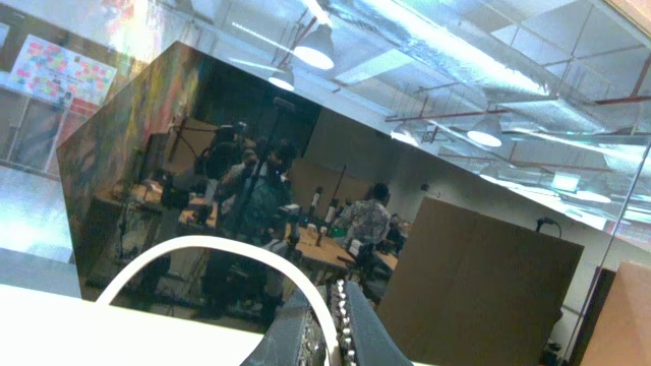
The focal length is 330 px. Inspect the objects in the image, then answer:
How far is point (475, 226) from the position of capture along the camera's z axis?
741mm

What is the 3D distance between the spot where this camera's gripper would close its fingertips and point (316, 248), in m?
0.552

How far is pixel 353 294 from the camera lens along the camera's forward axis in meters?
0.083

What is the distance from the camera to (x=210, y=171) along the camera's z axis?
569 mm

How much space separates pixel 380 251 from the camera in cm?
67.9

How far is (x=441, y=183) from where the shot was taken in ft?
2.306

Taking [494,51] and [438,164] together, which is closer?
[438,164]

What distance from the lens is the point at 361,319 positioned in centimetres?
7.1

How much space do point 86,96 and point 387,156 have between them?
20.52 inches

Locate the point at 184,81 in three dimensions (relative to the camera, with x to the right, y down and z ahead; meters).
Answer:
(-0.238, -0.169, 0.545)

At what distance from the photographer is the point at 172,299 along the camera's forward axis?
57.5 centimetres

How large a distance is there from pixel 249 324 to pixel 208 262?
14.4 centimetres

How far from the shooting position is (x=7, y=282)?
1.647 feet

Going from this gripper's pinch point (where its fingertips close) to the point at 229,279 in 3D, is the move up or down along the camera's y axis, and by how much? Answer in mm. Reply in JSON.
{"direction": "down", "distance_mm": 140}

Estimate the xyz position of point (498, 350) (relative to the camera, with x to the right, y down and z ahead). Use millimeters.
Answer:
(419, 409, 801)

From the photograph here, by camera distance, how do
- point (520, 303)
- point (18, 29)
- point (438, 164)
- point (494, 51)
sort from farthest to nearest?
point (494, 51), point (520, 303), point (438, 164), point (18, 29)

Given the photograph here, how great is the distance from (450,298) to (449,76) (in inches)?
28.70

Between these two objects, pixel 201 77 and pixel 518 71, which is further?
pixel 518 71

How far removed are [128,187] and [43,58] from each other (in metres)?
0.222

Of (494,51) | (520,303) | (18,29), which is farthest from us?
(494,51)

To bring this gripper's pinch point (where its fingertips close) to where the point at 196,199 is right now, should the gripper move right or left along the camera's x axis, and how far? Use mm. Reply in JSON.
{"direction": "left", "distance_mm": 225}

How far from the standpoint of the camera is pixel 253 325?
0.620 metres

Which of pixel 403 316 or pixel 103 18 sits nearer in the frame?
pixel 103 18

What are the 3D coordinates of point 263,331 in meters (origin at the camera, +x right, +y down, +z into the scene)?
(-0.122, 0.282, 0.625)

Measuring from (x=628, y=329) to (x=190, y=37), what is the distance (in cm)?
111.3

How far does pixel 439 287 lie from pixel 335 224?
29.3 cm

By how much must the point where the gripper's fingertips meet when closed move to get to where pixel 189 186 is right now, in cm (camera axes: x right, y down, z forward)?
(-23.5, -2.8, 46.7)
